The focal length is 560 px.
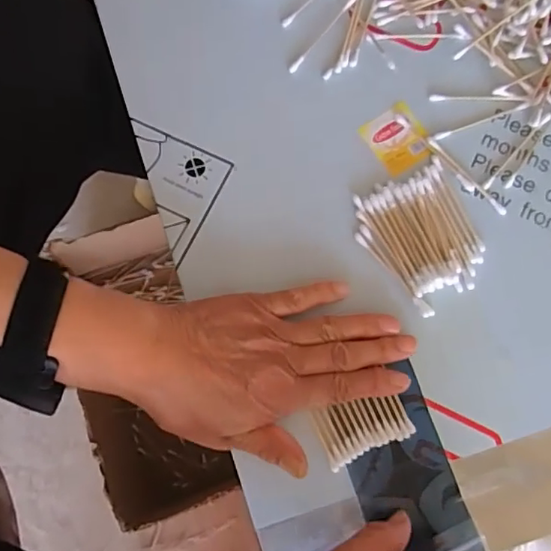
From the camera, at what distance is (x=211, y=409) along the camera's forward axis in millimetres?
314

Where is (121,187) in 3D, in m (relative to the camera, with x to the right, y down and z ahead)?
(-0.230, -0.132, 0.826)

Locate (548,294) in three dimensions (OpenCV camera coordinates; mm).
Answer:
(177, 13, 364)

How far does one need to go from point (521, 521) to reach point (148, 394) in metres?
0.234

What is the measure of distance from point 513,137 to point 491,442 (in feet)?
0.671

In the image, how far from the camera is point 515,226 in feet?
1.228

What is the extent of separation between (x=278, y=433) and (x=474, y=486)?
4.94 inches

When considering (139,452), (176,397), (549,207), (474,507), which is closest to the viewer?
(176,397)

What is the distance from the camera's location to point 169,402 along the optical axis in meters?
0.308

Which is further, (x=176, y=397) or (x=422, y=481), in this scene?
(x=422, y=481)

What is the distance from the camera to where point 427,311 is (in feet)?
1.184

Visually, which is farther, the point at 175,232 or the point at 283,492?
the point at 175,232

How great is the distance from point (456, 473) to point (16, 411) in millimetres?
675

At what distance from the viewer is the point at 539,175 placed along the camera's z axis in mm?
381

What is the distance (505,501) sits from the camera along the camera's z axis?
0.341m

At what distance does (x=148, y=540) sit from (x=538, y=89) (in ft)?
2.297

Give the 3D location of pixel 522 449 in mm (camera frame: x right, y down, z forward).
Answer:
(152, 107, 348)

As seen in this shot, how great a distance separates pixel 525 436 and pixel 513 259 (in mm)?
112

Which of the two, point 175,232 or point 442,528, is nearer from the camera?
point 442,528

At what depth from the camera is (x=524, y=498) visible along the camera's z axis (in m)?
0.341

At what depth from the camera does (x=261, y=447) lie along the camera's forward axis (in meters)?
0.329

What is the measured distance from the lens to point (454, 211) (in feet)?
1.228

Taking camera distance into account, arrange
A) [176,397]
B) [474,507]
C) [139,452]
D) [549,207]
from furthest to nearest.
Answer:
[139,452] → [549,207] → [474,507] → [176,397]
